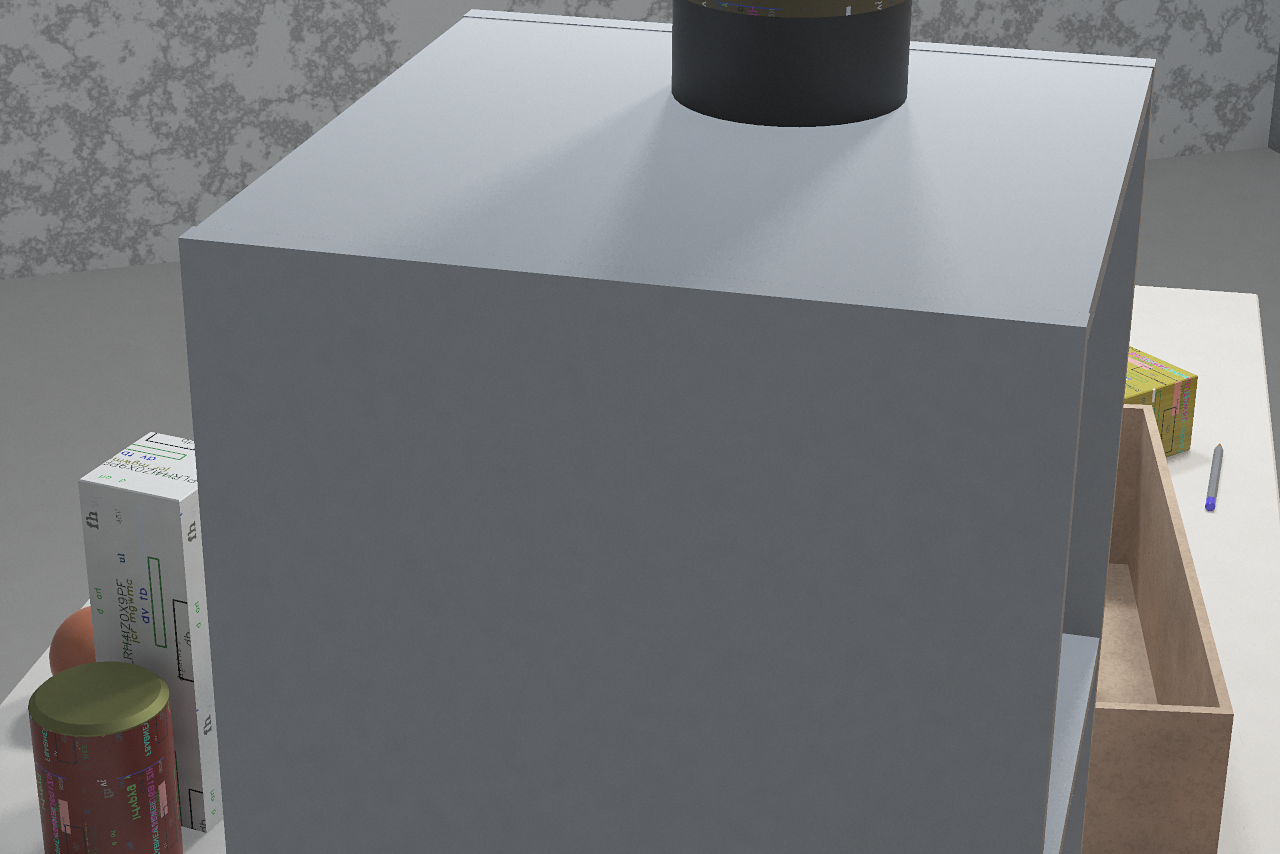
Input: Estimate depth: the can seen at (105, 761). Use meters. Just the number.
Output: 1.28
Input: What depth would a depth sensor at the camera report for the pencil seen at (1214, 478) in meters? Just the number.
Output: 1.79
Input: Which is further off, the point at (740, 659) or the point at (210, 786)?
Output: point at (210, 786)
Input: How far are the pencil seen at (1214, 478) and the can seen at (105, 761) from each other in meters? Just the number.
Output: 0.88
